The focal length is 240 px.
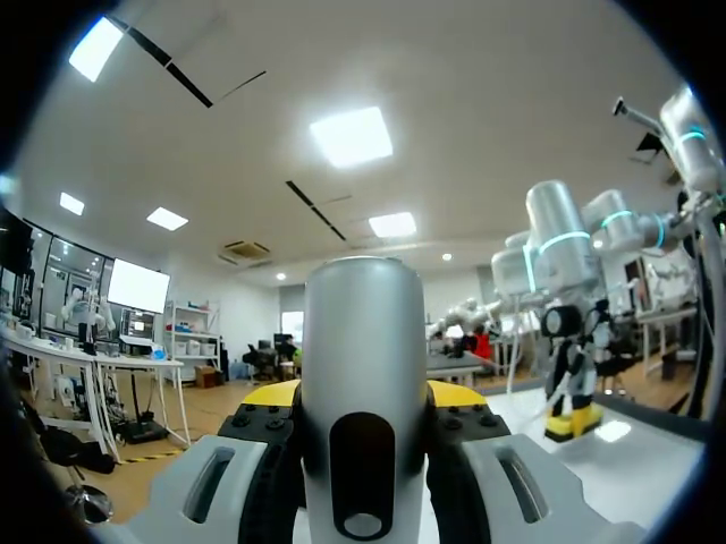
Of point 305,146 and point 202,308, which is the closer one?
point 305,146

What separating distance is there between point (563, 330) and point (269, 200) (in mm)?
3072

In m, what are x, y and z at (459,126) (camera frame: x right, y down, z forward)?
(0.813, -1.378, 1.710)

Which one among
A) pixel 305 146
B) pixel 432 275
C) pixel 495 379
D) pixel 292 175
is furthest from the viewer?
pixel 432 275

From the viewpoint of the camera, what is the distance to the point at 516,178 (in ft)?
7.583

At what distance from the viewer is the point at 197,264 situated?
411.2cm

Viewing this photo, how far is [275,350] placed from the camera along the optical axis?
4.744 m

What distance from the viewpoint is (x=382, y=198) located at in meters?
2.881

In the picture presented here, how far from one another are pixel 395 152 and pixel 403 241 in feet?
6.910

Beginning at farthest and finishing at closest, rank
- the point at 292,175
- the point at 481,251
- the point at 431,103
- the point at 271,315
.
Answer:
the point at 271,315, the point at 481,251, the point at 292,175, the point at 431,103

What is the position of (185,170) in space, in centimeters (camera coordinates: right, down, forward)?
(-200.5, -120.7, 185.2)

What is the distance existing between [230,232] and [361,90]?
2.997 metres

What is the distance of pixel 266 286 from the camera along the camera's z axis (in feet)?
18.744

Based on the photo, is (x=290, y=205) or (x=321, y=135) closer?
(x=321, y=135)

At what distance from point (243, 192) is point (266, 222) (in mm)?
795

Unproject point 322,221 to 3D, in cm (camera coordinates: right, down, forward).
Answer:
(-66.3, -85.3, 335.5)

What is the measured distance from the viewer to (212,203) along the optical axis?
2538 mm

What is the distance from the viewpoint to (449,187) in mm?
2629

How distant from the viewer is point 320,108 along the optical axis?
60.32 inches

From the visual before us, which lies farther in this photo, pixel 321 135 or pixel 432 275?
pixel 432 275

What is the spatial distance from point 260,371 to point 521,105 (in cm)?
614.8

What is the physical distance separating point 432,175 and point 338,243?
212.8 cm

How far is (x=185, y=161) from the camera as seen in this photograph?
173.2 centimetres
